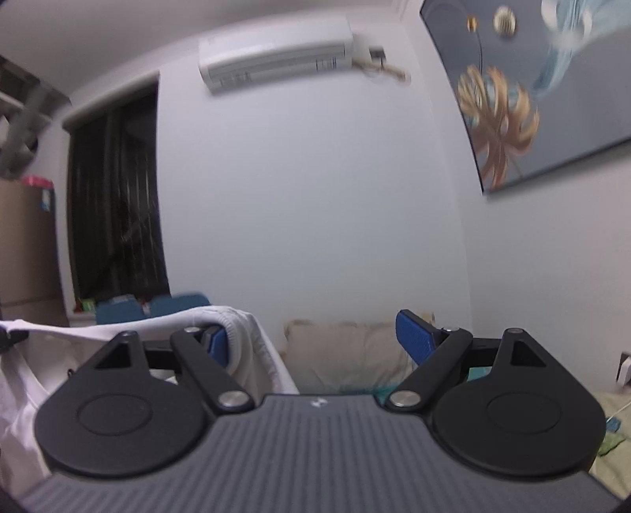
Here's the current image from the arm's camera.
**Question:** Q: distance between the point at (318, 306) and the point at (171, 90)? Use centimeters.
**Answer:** 151.4 centimeters

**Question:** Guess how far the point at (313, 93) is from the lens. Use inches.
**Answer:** 56.0 inches

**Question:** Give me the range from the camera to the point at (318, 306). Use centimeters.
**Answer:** 138.8 centimeters

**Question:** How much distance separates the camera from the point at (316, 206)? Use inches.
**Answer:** 55.3 inches

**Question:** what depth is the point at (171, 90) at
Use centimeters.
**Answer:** 143.1 centimeters

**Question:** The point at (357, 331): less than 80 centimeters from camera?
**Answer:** no

